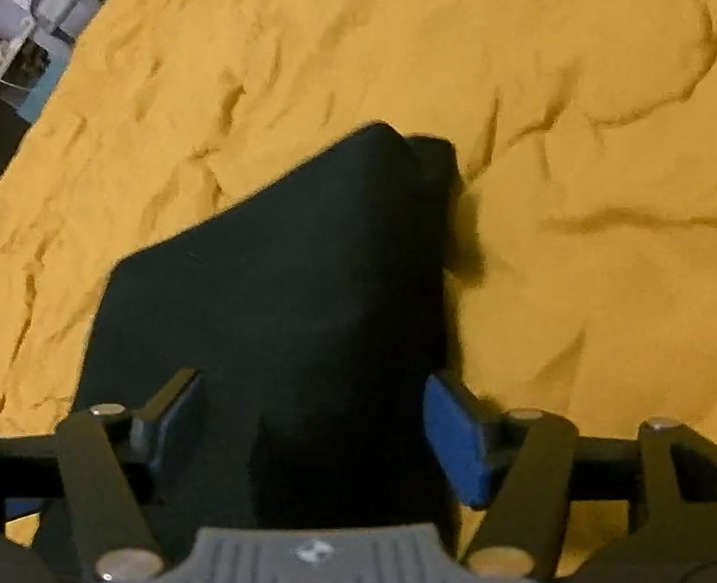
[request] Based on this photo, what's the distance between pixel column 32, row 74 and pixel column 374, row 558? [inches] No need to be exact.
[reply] I get 98 in.
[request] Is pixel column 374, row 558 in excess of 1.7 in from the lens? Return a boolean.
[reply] true
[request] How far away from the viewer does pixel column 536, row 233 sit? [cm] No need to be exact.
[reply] It's roughly 20 cm from the lens.
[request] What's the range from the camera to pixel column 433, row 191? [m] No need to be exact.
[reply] The depth is 0.20 m.
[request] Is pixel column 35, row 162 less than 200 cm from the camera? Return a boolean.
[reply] true
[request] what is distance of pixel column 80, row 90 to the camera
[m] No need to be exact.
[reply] About 1.01 m from the camera.
